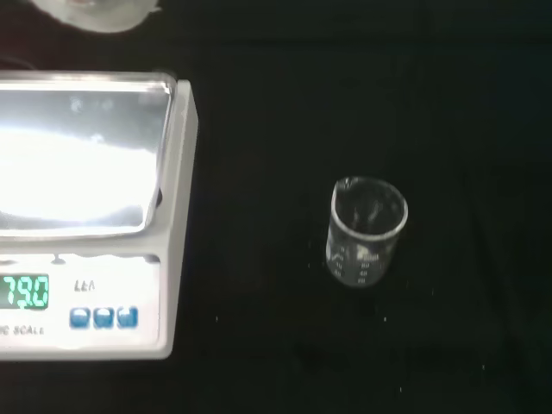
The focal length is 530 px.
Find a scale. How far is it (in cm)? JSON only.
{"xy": [98, 146], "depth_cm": 40.0}
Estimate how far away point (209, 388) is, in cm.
36.6
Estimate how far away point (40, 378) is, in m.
0.369
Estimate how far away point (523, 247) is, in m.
0.432
